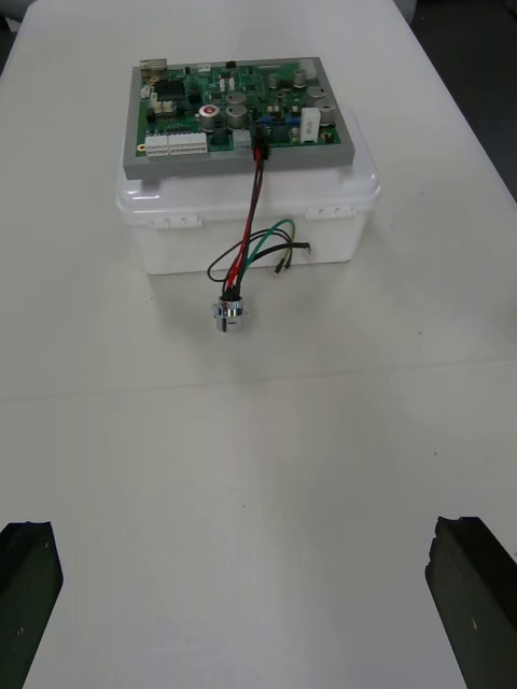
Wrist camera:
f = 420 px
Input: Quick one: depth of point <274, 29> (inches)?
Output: The depth is 31.6 in.
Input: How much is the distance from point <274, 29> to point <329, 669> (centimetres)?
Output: About 97.8 cm apart.
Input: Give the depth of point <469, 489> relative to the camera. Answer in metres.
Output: 0.359 m.
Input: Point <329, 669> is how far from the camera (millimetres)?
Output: About 293 mm.
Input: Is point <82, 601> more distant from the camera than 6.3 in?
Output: yep
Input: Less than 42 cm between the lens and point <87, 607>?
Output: yep
